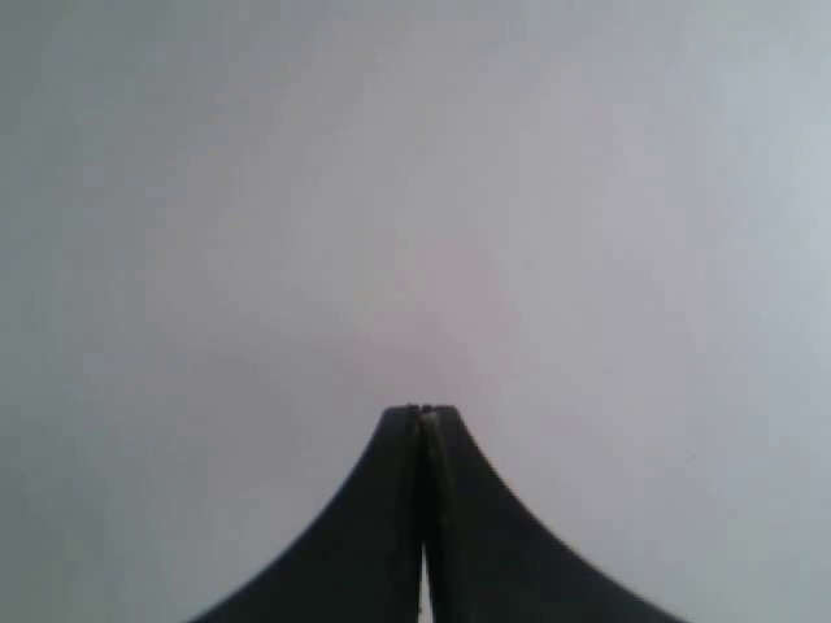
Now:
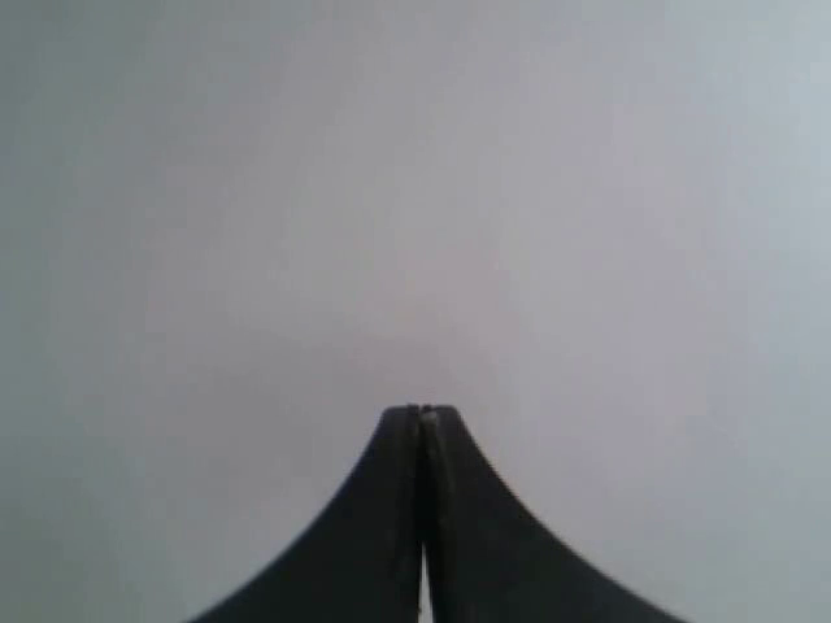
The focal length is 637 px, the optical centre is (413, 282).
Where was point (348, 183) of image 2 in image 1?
[376, 202]
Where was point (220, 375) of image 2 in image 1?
[224, 374]
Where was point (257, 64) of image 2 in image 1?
[302, 74]
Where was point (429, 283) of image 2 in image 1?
[442, 310]
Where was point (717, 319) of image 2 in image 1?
[719, 383]
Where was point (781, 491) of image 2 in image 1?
[760, 559]
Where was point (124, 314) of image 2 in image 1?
[137, 302]
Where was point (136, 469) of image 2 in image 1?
[129, 456]
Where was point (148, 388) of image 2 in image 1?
[152, 378]
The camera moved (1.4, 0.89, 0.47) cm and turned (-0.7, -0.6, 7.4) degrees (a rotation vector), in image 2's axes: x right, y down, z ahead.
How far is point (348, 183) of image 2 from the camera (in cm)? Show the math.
Same point in image 1: (376, 202)
Lens distortion: small
Corrected for the turn = (376, 202) rotated by (0.7, 0.6, -7.4) degrees = (372, 199)
Disparity in x = 372 - 348 = 24 px
Pixels from centre = 372 - 413 = -41 px
Depth = (focal length * move right - pixels from centre * move ahead) / disparity = (637 * 1.4 - (-41) * 0.47) / 24 = (891.8 - (-19.27)) / 24 = 911.07 / 24 = 38.0 cm
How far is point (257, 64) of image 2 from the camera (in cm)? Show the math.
Same point in image 1: (302, 74)
Lens distortion: small
Corrected for the turn = (302, 74) rotated by (0.7, 0.6, -7.4) degrees = (282, 81)
Disparity in x = 282 - 257 = 25 px
Pixels from centre = 282 - 413 = -131 px
Depth = (focal length * move right - pixels from centre * move ahead) / disparity = (637 * 1.4 - (-131) * 0.47) / 25 = (891.8 - (-61.57)) / 25 = 953.37 / 25 = 38.1 cm
